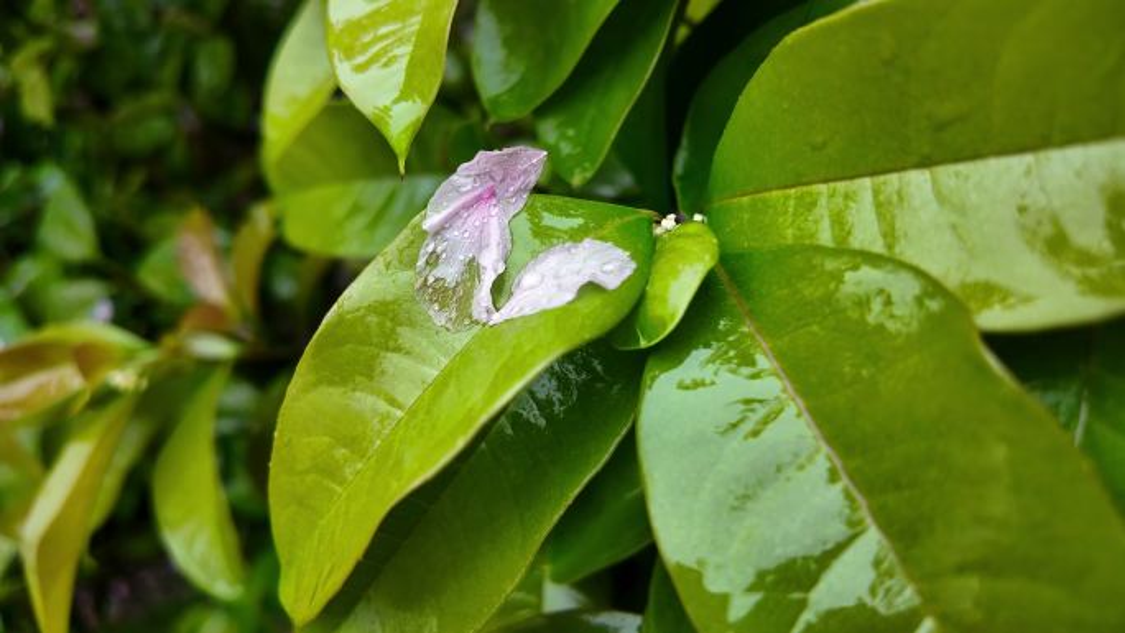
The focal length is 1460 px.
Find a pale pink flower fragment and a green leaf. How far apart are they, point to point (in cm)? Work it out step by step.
Pale pink flower fragment: at (472, 234), depth ≈ 21.7 cm
Green leaf: at (415, 390), depth ≈ 20.6 cm
Gap in the image plane ≈ 2.4 cm
Depth gap = 21.7 − 20.6 = 1.1 cm
Total distance = √(gap in the image plane² + depth gap²) = √(2.4² + 1.1²) = 2.6 cm
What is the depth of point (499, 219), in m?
0.22
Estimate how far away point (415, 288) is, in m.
0.21
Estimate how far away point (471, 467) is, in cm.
21.8
